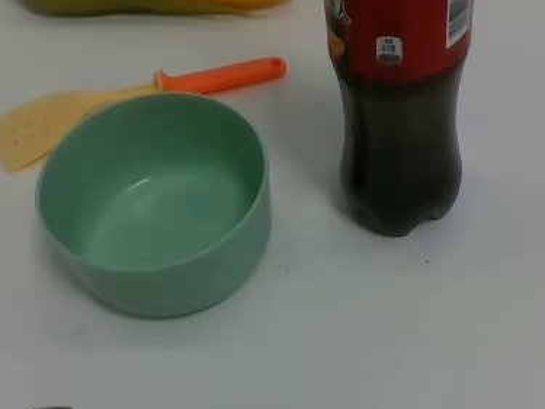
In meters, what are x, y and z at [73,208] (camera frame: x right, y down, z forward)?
(-0.102, 0.002, 0.458)

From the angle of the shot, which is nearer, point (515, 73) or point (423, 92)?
point (423, 92)

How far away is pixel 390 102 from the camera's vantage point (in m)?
0.375

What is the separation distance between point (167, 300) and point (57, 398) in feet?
0.222

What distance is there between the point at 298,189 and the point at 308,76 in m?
0.092

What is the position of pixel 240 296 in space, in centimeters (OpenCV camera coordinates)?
(-1.6, 4.6, 44.2)

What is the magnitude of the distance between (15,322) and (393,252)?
19.3cm

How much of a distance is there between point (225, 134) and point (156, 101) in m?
0.039

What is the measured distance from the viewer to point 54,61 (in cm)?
57.3

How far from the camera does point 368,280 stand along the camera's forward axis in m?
0.441

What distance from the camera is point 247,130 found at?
44.6 cm

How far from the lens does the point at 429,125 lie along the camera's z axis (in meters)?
0.394

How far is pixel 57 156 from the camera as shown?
0.443 m

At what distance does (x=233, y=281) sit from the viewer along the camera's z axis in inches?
17.01

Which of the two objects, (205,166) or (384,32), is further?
(205,166)

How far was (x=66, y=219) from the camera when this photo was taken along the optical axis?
17.81 inches

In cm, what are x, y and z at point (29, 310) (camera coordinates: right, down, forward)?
(-12.2, 5.3, 44.9)

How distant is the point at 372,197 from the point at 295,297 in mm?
63

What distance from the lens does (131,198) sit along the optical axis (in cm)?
48.2

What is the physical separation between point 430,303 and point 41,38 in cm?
31.8
